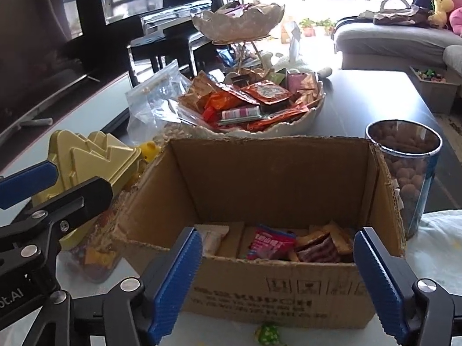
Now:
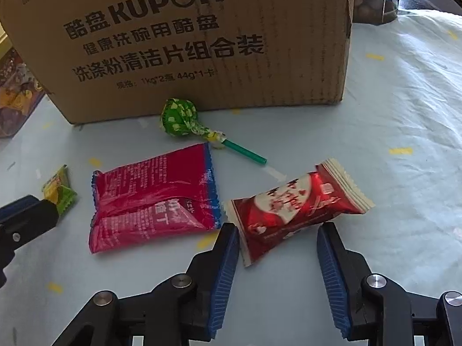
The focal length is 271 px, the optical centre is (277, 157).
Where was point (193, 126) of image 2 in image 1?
[278, 343]
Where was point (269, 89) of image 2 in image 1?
[325, 325]
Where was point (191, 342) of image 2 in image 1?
out of view
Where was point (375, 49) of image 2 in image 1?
hidden
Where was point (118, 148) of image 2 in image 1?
[219, 341]
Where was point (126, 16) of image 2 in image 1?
[245, 297]
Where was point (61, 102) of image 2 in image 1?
hidden
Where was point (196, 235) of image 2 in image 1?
out of view
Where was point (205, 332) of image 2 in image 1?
on the gripper
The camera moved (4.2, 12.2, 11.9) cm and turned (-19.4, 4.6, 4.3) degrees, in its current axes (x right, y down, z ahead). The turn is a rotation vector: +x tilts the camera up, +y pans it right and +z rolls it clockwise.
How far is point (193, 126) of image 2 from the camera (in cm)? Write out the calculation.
Same point in image 1: (278, 343)
Lens distortion: too large to triangulate
Estimated depth ≈ 16.0 cm
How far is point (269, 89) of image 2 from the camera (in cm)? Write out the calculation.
Same point in image 1: (325, 325)
Lens distortion: too large to triangulate
Estimated depth ≈ 16.3 cm
